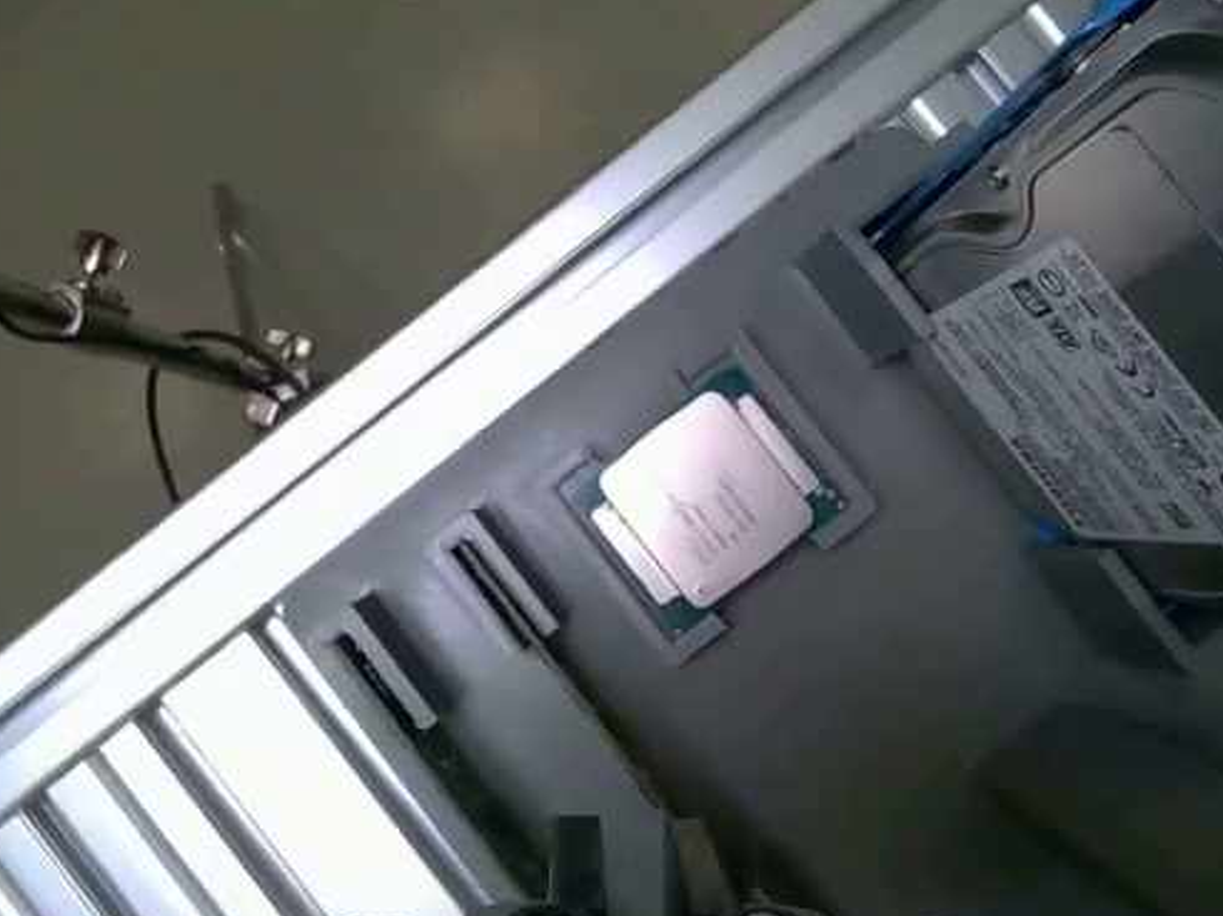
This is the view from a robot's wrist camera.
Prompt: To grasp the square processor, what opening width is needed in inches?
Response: Best guess: 1.5 inches.

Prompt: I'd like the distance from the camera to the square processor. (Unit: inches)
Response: The camera is 9.3 inches from the square processor.

